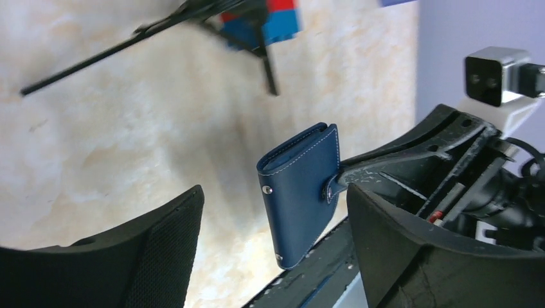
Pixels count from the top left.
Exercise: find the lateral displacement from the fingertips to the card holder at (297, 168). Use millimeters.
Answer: 14 millimeters right
